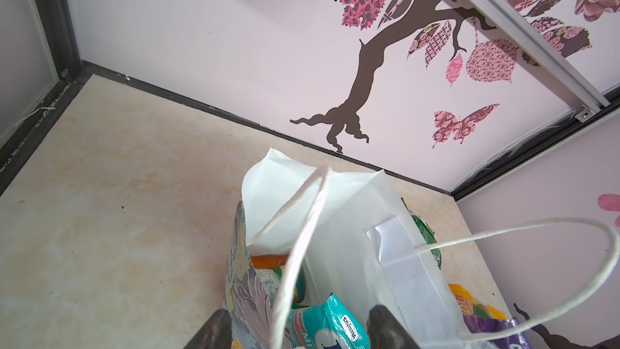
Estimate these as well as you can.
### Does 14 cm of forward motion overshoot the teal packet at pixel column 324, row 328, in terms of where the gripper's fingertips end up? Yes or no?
Yes.

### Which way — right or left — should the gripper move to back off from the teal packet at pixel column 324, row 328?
Left.

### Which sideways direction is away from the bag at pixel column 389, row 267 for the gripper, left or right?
Left.

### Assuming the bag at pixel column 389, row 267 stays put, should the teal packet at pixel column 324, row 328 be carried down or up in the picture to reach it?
Up.

